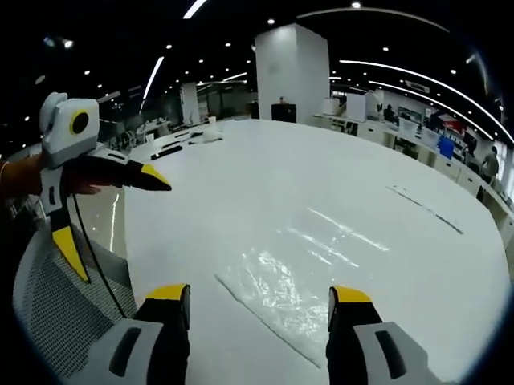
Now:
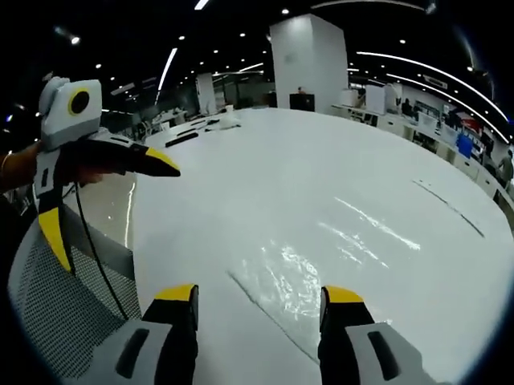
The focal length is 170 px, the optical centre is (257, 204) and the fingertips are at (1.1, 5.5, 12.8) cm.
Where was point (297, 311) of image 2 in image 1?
[274, 305]
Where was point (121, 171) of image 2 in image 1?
[119, 184]
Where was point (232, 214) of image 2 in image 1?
[217, 225]
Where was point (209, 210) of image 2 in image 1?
[196, 221]
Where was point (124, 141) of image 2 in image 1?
[121, 158]
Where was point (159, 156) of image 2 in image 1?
[152, 173]
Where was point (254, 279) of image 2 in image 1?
[237, 280]
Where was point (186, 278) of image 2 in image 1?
[178, 281]
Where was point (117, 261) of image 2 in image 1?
[114, 270]
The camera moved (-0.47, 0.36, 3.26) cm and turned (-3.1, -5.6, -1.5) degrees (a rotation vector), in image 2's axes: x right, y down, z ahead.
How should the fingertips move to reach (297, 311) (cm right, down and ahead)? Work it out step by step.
Match in image 1: (274, 305)
Lens distortion: too large to triangulate
Depth ≈ 13.5 cm
Right of the camera ≈ 3.8 cm
Down from the camera ≈ 10.1 cm
From the fingertips = (right, down, depth) − fingertips = (3.8, 10.1, 13.5) − (1.1, 5.5, 12.8) = (2.7, 4.6, 0.7) cm
Between the fingers? no
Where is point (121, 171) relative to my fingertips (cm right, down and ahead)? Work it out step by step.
Match in image 1: (119, 184)
Lens distortion: too large to triangulate
Depth ≈ 15.4 cm
Right of the camera ≈ -16.5 cm
Down from the camera ≈ -4.1 cm
From the fingertips = (right, down, depth) − fingertips = (-16.5, -4.1, 15.4) − (1.1, 5.5, 12.8) = (-17.6, -9.6, 2.6) cm
Between the fingers? no
